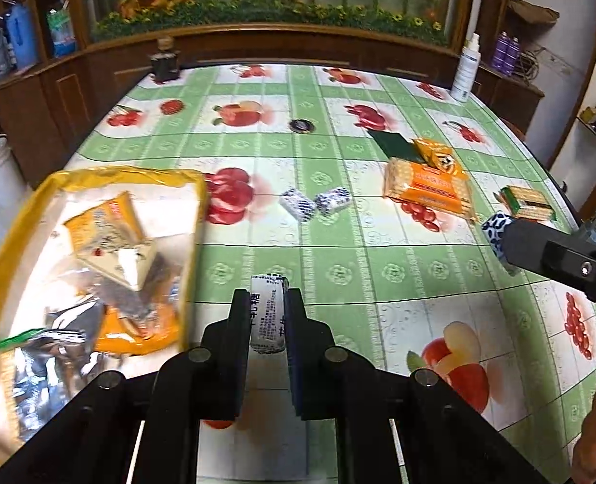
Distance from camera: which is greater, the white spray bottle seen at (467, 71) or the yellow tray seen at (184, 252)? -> I think the white spray bottle.
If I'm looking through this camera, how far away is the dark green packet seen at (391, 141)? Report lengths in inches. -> The camera is 15.6 inches from the dark green packet seen at (391, 141).
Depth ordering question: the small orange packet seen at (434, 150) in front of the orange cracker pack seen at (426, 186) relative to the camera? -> No.
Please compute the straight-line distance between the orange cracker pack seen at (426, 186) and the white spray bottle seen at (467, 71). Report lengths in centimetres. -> 45.0 centimetres or so.
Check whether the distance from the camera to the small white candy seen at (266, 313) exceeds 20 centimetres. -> No.
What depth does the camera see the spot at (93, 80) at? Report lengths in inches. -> Close to 39.2 inches.
